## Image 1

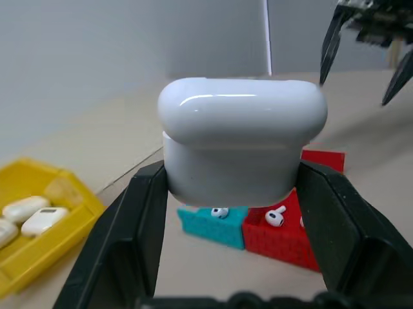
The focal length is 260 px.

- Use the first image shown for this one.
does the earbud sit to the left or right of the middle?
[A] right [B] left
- A
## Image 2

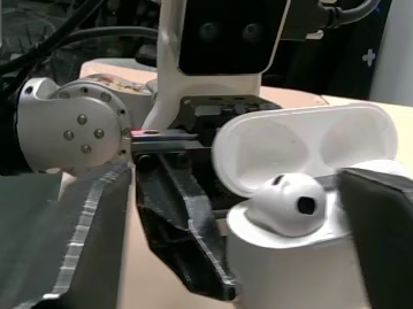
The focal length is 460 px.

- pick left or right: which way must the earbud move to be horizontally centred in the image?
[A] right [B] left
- B
